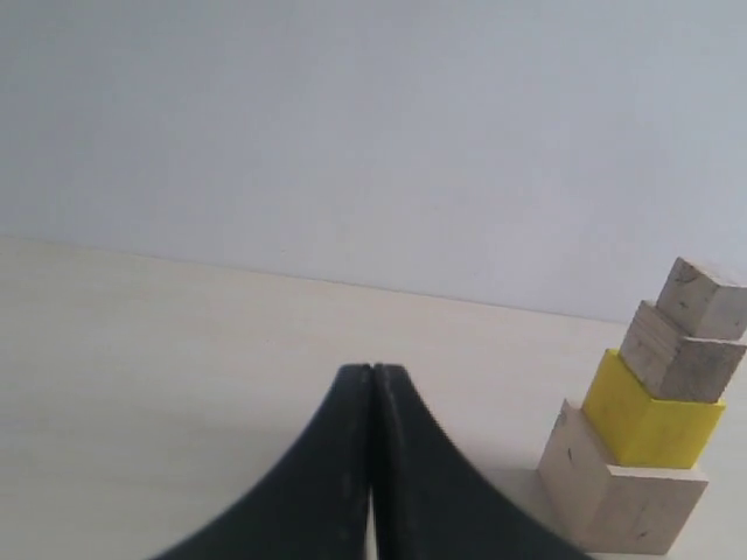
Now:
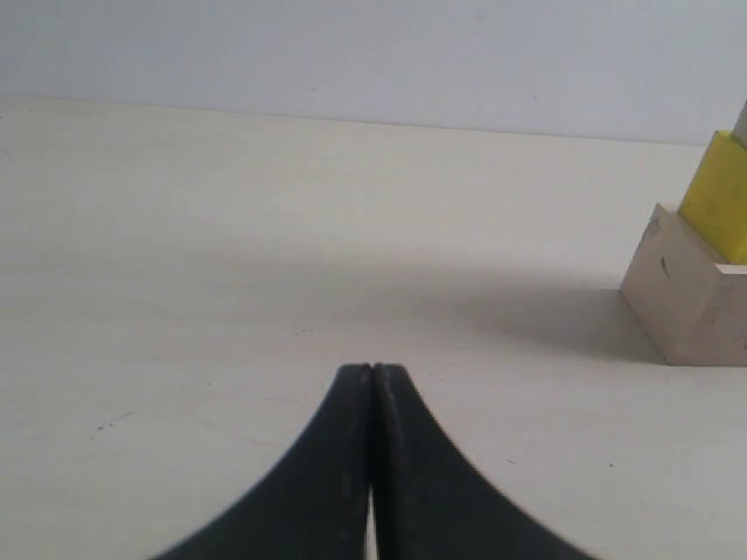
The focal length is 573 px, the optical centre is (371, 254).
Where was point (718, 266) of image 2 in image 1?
[608, 467]
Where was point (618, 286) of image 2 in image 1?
[535, 466]
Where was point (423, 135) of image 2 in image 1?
[377, 298]
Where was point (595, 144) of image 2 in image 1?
[528, 315]
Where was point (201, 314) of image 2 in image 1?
[157, 481]
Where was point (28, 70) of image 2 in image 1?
[23, 218]
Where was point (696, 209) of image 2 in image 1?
[594, 410]
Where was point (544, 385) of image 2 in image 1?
out of view
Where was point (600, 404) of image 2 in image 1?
out of view
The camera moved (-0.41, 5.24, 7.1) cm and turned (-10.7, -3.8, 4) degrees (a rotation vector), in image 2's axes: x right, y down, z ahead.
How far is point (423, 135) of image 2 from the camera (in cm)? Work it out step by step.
Same point in image 1: (377, 298)
Lens distortion: small
With the camera's turn undone = (377, 298) rotated by (10.7, 3.8, -4) degrees = (415, 189)
Disparity in y = 189 - 135 = 54 px
Pixels from centre = 189 - 254 = -65 px
Depth = (focal length · move down - pixels from centre · move ahead) / disparity = (573 · 5.24 - (-65) · 7.1) / 54 = (3002.52 - (-461.5)) / 54 = 3464.02 / 54 = 64.1 cm
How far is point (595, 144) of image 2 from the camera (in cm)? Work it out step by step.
Same point in image 1: (528, 315)
Lens distortion: small
With the camera's turn undone = (528, 315) rotated by (10.7, 3.8, -4) degrees = (570, 195)
Disparity in y = 195 - 144 = 51 px
Pixels from centre = 195 - 254 = -59 px
Depth = (focal length · move down - pixels from centre · move ahead) / disparity = (573 · 5.24 - (-59) · 7.1) / 51 = (3002.52 - (-418.9)) / 51 = 3421.42 / 51 = 67.1 cm
